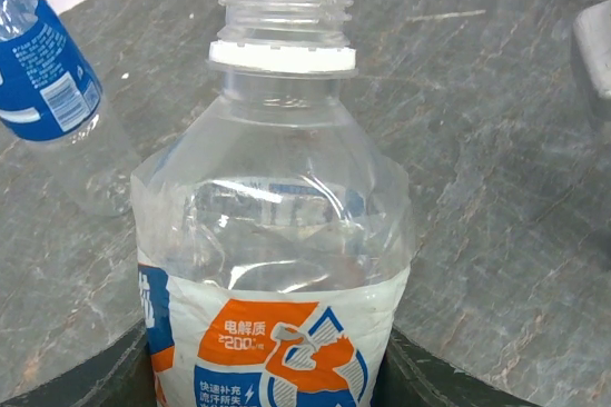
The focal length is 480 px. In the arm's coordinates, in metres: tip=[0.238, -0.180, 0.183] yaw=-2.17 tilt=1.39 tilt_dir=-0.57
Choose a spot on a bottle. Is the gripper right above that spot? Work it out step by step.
Bottle: at (11, 50)
Going straight down, the gripper lands at: (267, 320)
Error right in the image ≈ -0.140 m
Error up in the image ≈ 0.166 m
Image right, in the arm's axes = (cos(yaw), sin(yaw)) = (cos(-2.17), sin(-2.17)) = (-0.564, -0.826)
Image up, in the arm's axes = (-sin(yaw), cos(yaw)) = (0.826, -0.564)
Move = error right * image right + error up * image up = -0.140 * (-0.564, -0.826) + 0.166 * (0.826, -0.564) = (0.216, 0.022) m
Target = tip + move = (0.238, -0.180) + (0.216, 0.022) = (0.454, -0.158) m
Length of the move = sqrt(0.216^2 + 0.022^2) = 0.217 m
Lined up (within 0.02 m)? 0.217 >= 0.02, so no
